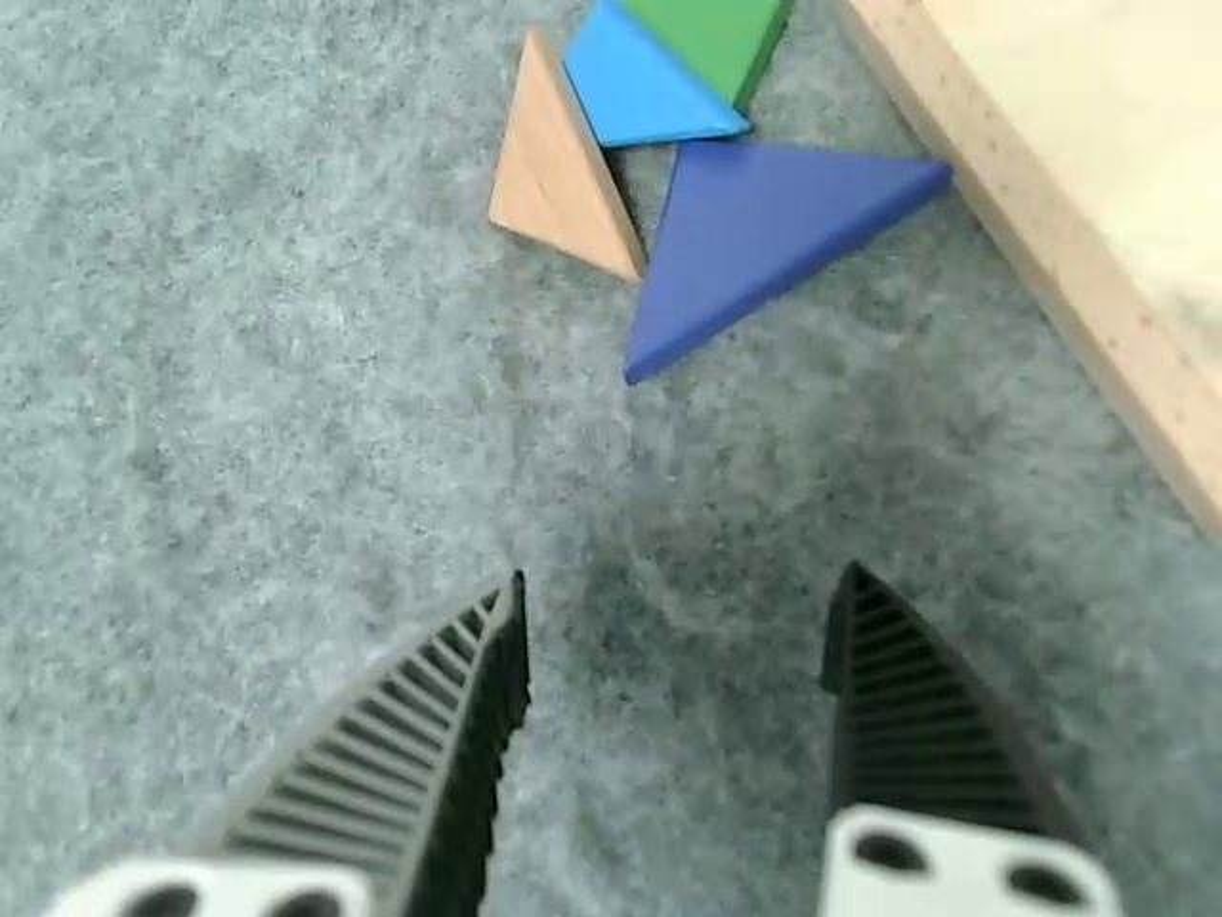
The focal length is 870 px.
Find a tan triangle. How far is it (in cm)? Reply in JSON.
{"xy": [554, 191], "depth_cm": 14.5}
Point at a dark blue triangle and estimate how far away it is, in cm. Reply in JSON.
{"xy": [760, 214], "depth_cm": 14.0}
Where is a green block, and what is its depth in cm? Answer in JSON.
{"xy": [722, 39], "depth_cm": 14.9}
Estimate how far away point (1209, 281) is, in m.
0.125
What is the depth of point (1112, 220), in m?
0.129
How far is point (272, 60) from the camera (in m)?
0.180
